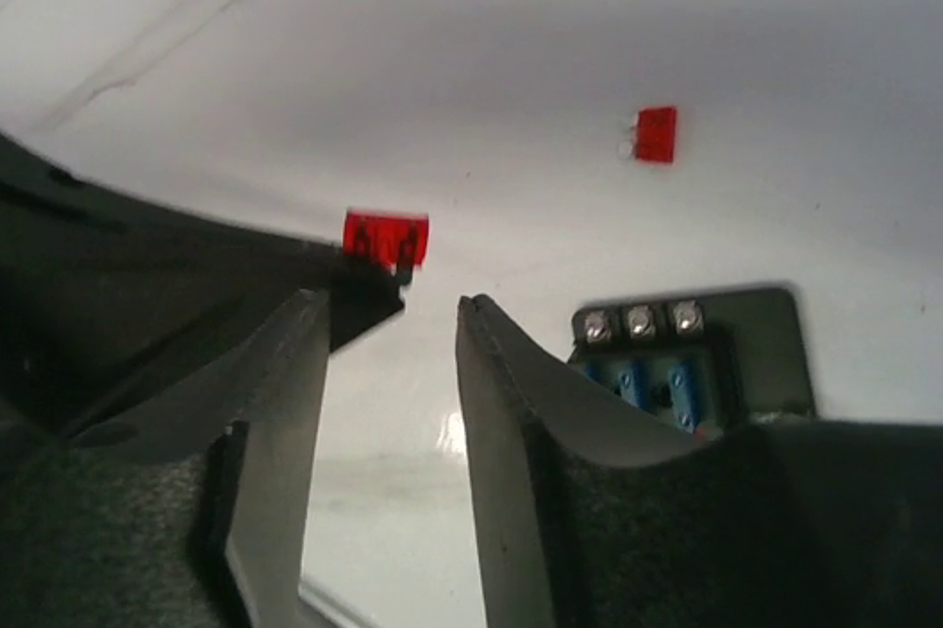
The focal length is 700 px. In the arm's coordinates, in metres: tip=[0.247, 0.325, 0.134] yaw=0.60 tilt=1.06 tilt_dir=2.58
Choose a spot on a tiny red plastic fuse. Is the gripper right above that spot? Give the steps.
Tiny red plastic fuse: pixel (386, 238)
Where the gripper would land: (589, 289)
Gap right in the image ≈ -0.004 m
Gap up in the image ≈ 0.015 m
Image right, in the arm's axes = (cos(yaw), sin(yaw)) = (cos(0.60), sin(0.60)) = (0.825, 0.565)
Image up, in the arm's axes = (-sin(yaw), cos(yaw)) = (-0.565, 0.825)
Move = gap right * image right + gap up * image up = -0.004 * (0.825, 0.565) + 0.015 * (-0.565, 0.825) = (-0.012, 0.010) m
New position = tip + move = (0.247, 0.325) + (-0.012, 0.010) = (0.235, 0.335) m
Distance to move = sqrt((-0.012)^2 + 0.010^2) = 0.016 m
Lined up (within 0.02 m)? 0.016 < 0.02, so yes
